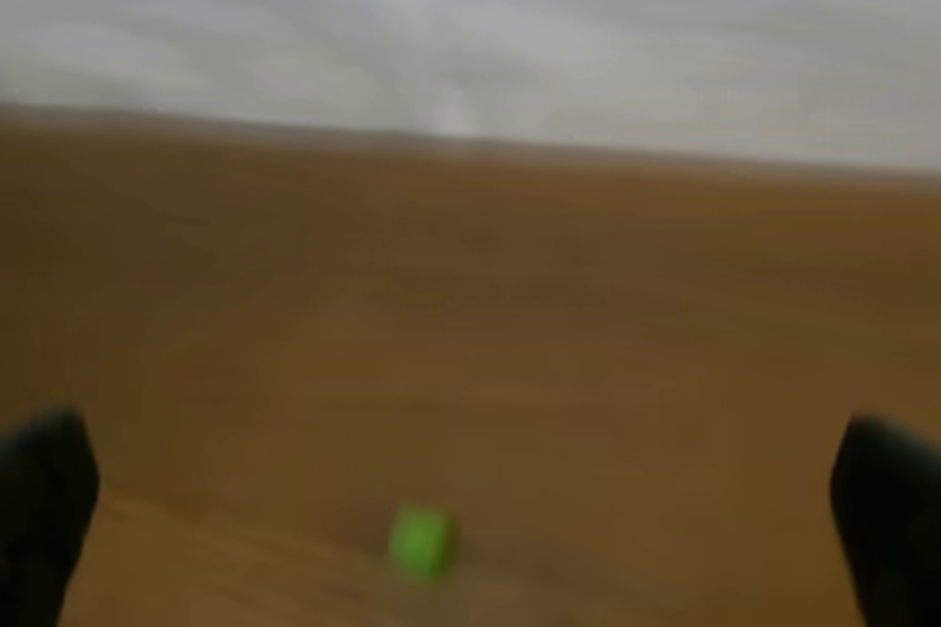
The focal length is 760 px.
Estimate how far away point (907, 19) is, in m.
0.52
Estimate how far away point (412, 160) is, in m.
0.76
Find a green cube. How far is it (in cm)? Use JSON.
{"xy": [424, 526], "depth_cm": 44.6}
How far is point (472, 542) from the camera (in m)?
0.45
